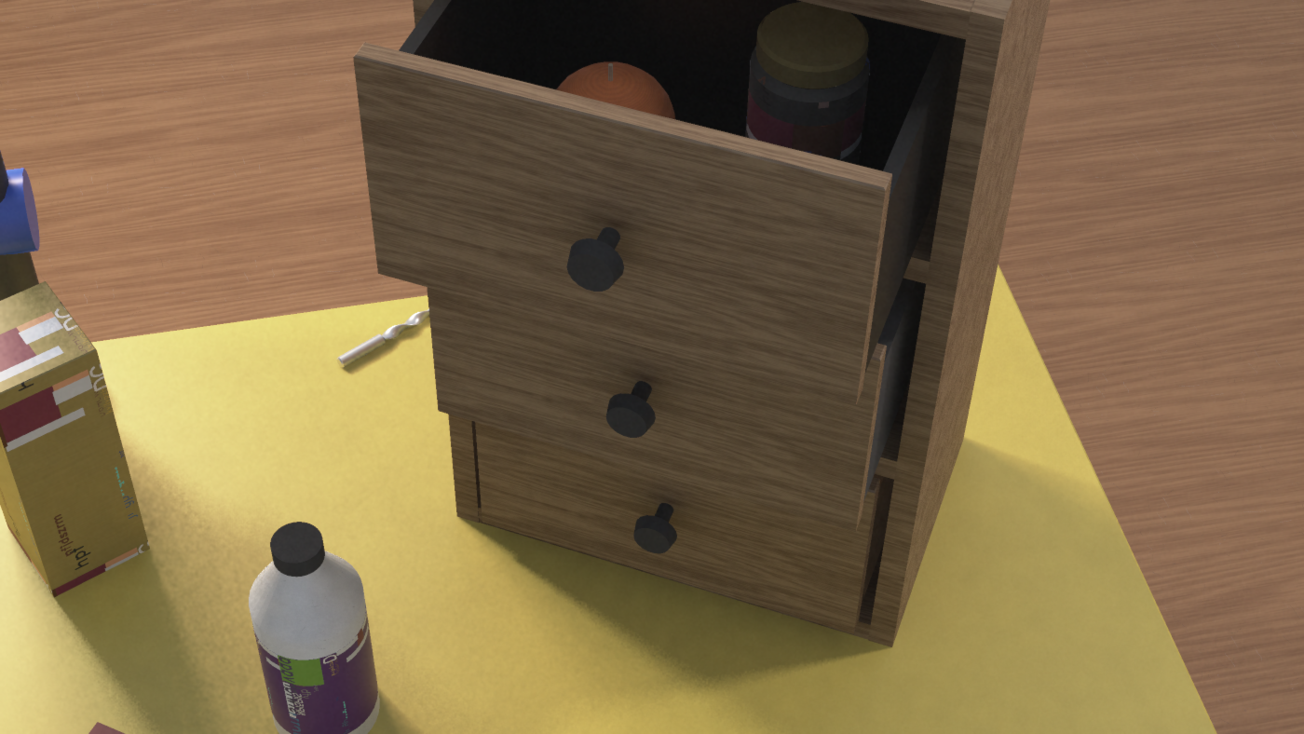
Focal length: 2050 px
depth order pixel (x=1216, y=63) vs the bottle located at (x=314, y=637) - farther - Pixel (x=1216, y=63)
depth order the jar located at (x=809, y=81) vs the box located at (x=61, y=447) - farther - The box
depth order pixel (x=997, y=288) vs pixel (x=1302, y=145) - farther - Pixel (x=1302, y=145)
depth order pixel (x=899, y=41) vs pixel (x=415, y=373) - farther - Pixel (x=415, y=373)
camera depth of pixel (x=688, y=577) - 1.35 meters
